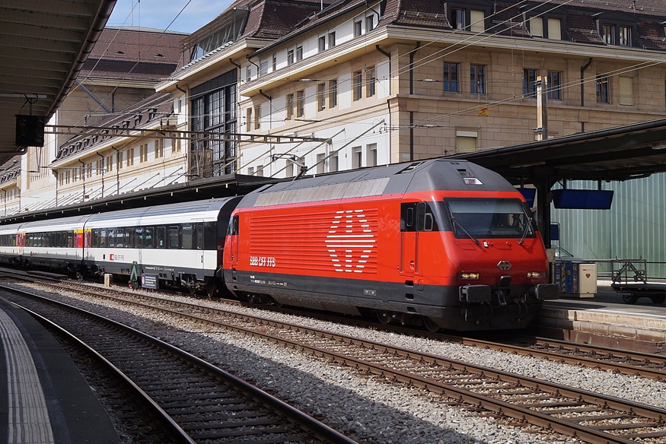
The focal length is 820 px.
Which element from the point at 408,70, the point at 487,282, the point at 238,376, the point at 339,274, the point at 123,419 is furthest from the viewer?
the point at 408,70

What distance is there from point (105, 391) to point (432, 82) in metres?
26.5

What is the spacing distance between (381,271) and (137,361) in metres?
5.07

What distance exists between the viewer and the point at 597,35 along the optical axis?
3860cm

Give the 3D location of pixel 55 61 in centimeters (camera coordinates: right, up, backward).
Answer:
(-536, 310, -1574)

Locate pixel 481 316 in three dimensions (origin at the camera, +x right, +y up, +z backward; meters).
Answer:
(2.63, -1.68, -14.73)

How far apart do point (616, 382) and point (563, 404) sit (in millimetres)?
1950

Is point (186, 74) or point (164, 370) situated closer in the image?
point (164, 370)

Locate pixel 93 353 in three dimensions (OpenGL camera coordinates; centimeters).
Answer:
(-393, -215, -1357)

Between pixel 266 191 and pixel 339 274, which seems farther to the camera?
pixel 266 191

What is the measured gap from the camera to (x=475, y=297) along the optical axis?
14.2 m

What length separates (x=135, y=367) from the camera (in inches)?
507

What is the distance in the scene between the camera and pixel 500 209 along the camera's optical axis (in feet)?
49.8

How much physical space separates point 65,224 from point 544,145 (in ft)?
103

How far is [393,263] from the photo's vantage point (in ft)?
51.6

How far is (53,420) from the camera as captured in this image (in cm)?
867

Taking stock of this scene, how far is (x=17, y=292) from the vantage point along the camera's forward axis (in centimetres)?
3044

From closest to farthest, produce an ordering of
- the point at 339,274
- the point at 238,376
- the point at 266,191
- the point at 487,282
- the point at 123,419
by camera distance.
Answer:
the point at 123,419 → the point at 238,376 → the point at 487,282 → the point at 339,274 → the point at 266,191

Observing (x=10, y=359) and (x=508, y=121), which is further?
(x=508, y=121)

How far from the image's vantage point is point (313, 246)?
61.6 feet

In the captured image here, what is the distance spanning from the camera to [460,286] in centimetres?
1422

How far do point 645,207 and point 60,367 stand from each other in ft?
85.0

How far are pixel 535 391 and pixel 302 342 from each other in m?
5.60
